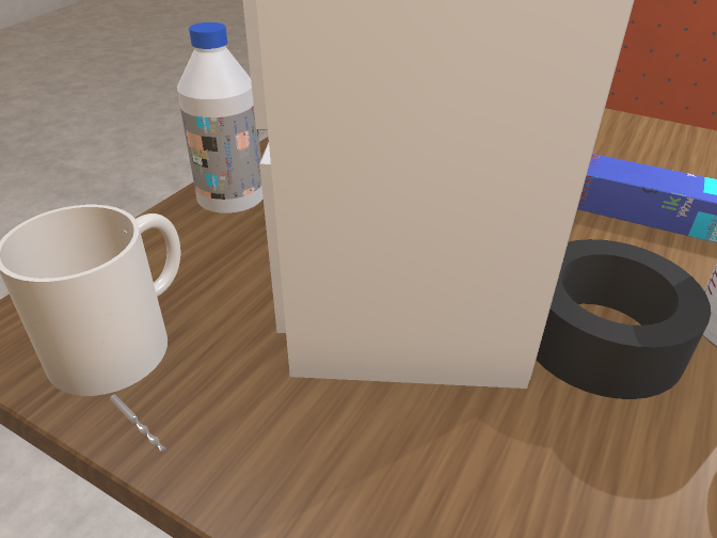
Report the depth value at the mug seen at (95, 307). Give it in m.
0.349 m.
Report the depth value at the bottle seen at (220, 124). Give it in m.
0.510 m.
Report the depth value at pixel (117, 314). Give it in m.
0.361 m.
